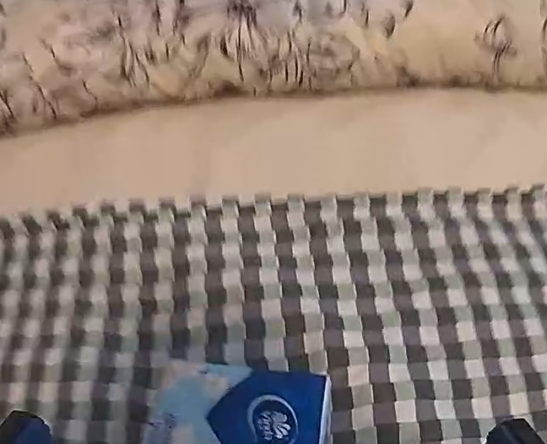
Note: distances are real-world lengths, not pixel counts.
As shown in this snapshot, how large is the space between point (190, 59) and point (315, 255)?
0.593 feet

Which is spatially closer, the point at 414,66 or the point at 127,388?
the point at 127,388

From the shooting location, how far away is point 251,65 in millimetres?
368

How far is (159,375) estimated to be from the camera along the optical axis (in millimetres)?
235

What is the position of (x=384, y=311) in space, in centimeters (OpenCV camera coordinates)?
(5.4, 4.3, 24.8)

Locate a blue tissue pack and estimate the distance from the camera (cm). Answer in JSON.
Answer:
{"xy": [242, 432], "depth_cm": 19.2}

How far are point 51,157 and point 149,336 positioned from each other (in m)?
0.191

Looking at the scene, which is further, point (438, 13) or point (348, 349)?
point (438, 13)

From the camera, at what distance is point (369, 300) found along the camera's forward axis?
0.834 feet

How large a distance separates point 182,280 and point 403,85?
238 millimetres

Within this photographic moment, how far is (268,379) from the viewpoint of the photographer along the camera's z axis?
209mm

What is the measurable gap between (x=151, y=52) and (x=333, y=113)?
140mm

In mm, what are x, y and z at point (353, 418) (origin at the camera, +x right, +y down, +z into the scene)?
(34, 83, 208)

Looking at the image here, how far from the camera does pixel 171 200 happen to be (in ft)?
1.020

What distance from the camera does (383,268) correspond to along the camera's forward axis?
0.269m

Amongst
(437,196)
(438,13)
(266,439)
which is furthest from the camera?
(438,13)

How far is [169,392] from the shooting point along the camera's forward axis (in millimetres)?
210

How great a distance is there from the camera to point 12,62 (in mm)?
358
